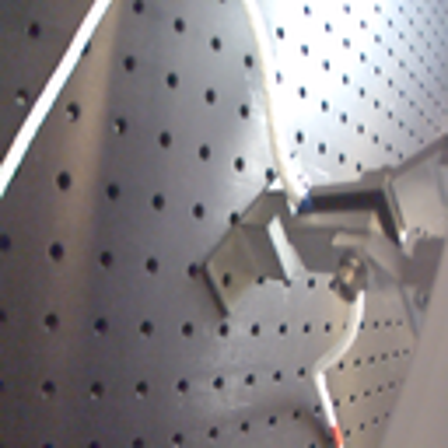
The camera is 17 cm above the work surface.
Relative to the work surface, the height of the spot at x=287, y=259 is 3 cm.
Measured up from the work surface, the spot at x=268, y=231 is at 3 cm.
